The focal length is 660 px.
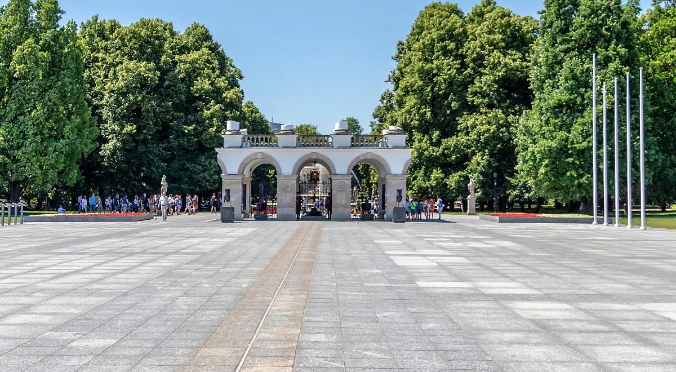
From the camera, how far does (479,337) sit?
737cm

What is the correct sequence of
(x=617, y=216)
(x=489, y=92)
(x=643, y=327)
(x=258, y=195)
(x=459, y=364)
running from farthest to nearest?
1. (x=258, y=195)
2. (x=489, y=92)
3. (x=617, y=216)
4. (x=643, y=327)
5. (x=459, y=364)

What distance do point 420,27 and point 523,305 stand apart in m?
55.5

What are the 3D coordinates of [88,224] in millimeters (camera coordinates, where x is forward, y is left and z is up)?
(36750, 13841, -2111)

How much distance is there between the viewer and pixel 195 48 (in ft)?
209

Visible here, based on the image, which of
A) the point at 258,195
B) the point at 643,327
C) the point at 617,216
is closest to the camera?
the point at 643,327

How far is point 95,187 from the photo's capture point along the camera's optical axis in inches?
2260

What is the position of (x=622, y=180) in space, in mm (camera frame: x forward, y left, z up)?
(43094, -18540, 385)

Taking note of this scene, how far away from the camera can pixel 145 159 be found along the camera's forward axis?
5428cm

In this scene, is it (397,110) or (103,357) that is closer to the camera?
(103,357)

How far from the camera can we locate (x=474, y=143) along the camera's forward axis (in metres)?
51.7

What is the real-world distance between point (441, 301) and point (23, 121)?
41.2 meters

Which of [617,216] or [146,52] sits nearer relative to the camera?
[617,216]

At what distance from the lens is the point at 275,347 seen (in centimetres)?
679

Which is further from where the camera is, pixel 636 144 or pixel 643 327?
pixel 636 144

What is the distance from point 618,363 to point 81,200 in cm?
5155

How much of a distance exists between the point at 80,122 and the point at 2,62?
20.8ft

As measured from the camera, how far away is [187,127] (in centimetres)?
5619

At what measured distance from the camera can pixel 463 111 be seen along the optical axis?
178ft

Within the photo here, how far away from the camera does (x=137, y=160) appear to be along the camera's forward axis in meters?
54.2

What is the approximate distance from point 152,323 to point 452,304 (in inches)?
165

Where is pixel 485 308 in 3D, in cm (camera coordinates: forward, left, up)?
(922, -206, -171)

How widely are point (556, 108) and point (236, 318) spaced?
38.7m
